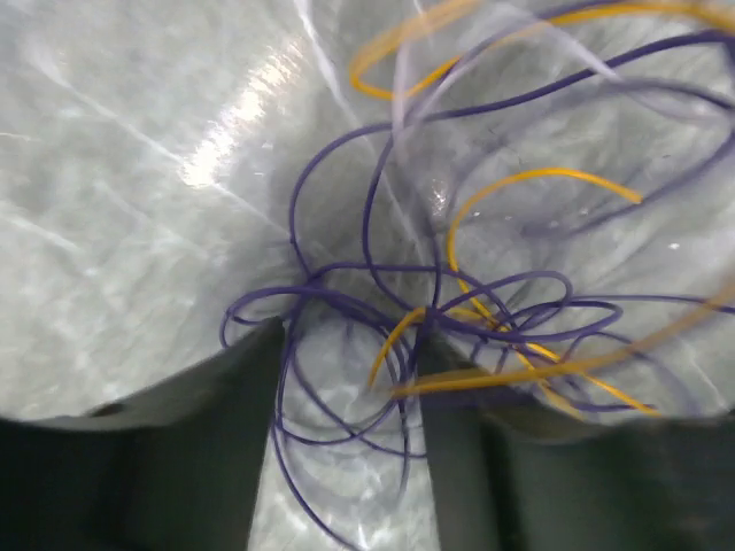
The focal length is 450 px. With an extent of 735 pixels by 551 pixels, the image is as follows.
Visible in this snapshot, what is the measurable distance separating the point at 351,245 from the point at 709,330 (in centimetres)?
13.8

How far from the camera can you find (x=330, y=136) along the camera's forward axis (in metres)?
0.136

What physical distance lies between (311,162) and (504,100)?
2.39 inches

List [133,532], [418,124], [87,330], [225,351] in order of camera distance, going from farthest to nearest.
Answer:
[87,330] > [418,124] > [225,351] > [133,532]

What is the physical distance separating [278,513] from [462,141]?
0.573 feet

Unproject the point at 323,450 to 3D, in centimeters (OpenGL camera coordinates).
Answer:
(-1.8, -7.1, -18.6)

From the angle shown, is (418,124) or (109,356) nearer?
(418,124)

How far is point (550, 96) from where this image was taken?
13.3cm

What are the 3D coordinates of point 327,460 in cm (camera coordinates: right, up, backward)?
(-1.6, -7.7, -18.8)

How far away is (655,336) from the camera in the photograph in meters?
0.167

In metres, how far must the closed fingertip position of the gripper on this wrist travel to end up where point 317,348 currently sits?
0.022

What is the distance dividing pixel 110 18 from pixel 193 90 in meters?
0.027

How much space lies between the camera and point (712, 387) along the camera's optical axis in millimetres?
177

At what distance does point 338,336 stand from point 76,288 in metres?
0.092

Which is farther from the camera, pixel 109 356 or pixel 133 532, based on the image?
pixel 109 356

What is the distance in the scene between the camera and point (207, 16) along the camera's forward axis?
123 millimetres

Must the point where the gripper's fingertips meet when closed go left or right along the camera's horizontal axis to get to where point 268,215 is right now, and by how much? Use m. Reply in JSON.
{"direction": "left", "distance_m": 0.026}

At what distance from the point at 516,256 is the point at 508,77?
5.7 cm

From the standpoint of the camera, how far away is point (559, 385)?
0.575 ft

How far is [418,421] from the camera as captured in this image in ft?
0.593

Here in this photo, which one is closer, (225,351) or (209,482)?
(209,482)

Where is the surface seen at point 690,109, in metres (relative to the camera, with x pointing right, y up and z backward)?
(0.099, 0.051, -0.135)

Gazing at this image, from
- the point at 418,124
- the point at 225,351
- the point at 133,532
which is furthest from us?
the point at 418,124

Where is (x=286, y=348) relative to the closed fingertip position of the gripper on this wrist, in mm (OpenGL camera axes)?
(-23, -8, -16)

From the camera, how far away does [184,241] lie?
148mm

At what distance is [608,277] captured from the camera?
15.7 cm

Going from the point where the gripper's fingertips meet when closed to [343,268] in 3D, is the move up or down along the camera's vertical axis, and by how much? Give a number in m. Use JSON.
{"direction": "up", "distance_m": 0.021}
